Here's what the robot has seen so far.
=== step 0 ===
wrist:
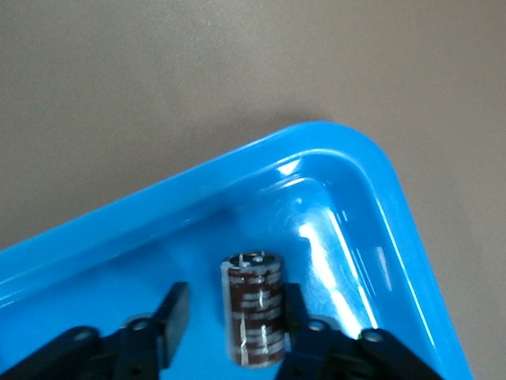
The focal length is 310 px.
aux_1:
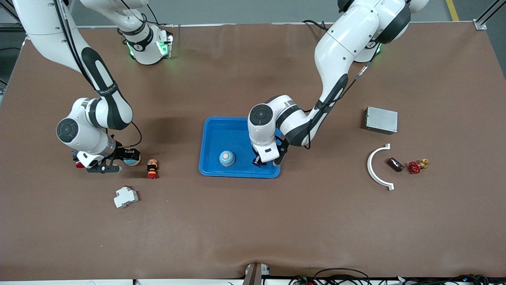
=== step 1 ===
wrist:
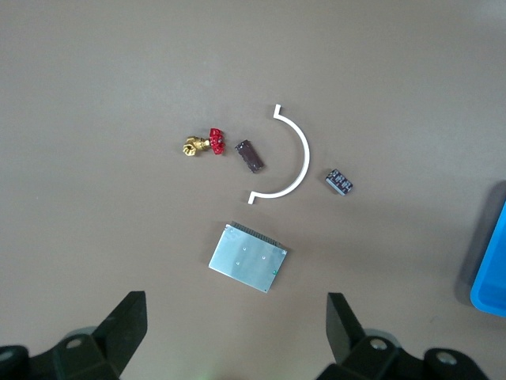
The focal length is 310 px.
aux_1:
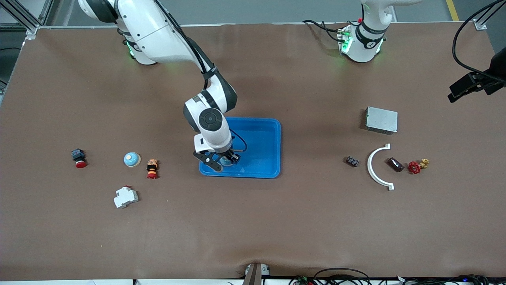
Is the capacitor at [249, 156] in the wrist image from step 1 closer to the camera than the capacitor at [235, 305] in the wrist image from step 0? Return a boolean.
false

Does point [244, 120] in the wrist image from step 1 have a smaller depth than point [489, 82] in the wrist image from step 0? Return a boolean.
false

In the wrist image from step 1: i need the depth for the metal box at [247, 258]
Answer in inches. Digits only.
23.9

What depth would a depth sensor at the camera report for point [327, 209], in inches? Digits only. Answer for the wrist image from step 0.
6.2

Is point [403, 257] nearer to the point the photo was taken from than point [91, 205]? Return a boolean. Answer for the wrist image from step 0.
true

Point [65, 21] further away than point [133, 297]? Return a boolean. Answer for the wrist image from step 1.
true

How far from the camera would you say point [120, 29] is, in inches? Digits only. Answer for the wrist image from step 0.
5.9

